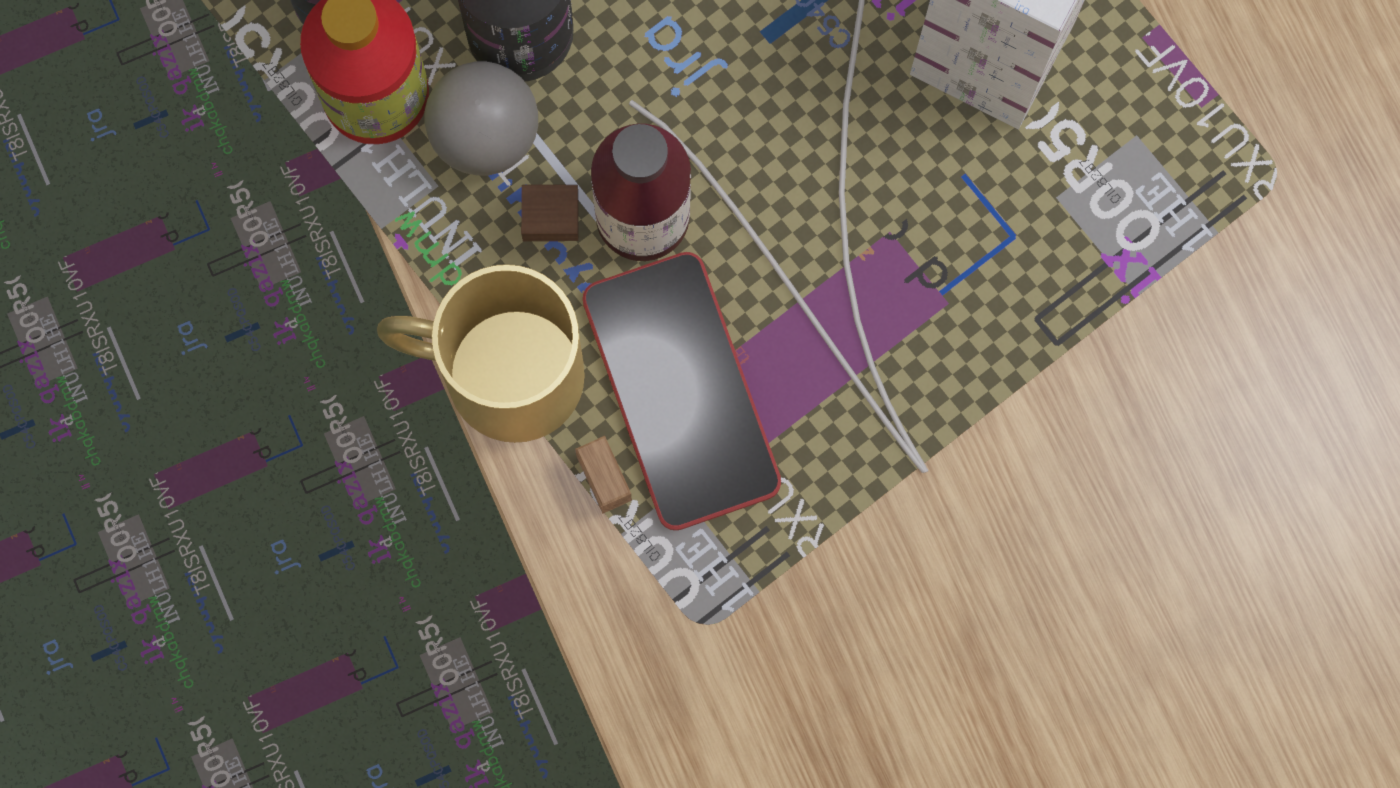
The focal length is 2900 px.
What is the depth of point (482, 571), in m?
2.349
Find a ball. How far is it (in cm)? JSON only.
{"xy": [481, 118], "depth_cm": 166.8}
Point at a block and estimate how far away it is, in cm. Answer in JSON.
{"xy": [603, 474], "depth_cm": 166.6}
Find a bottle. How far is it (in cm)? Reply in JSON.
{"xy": [641, 191], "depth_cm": 160.4}
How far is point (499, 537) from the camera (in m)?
2.354
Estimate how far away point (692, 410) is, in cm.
169.6
